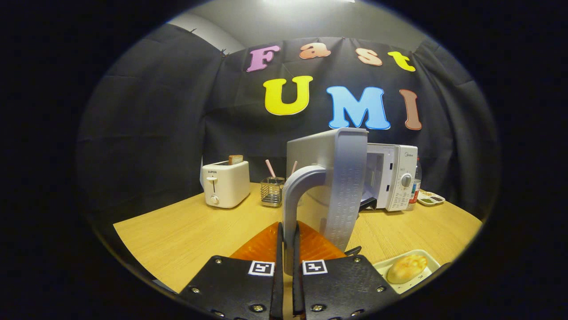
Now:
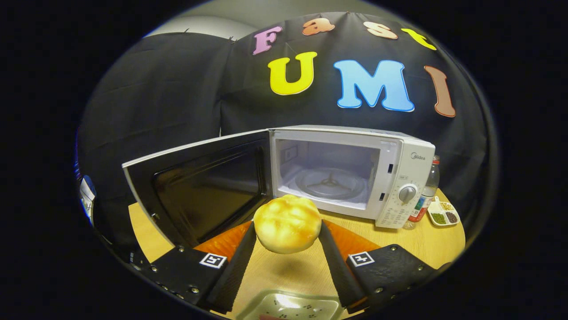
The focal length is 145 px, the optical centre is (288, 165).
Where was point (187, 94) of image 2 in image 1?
[177, 103]
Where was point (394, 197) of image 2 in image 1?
[398, 184]
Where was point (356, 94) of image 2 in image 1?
[345, 116]
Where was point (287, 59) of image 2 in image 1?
[284, 81]
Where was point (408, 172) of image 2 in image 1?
[404, 165]
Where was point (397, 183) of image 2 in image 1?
[399, 174]
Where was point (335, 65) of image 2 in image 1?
[328, 90]
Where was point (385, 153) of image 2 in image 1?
[387, 156]
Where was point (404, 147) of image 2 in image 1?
[400, 149]
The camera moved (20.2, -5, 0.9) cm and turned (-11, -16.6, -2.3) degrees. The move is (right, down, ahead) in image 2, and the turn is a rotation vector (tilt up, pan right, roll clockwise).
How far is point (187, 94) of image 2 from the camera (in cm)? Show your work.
In image 1: (177, 103)
Lens distortion: too large to triangulate
Depth by eye ≈ 69.7 cm
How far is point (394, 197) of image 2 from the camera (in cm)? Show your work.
In image 1: (398, 184)
Lens distortion: too large to triangulate
Depth by eye ≈ 23.4 cm
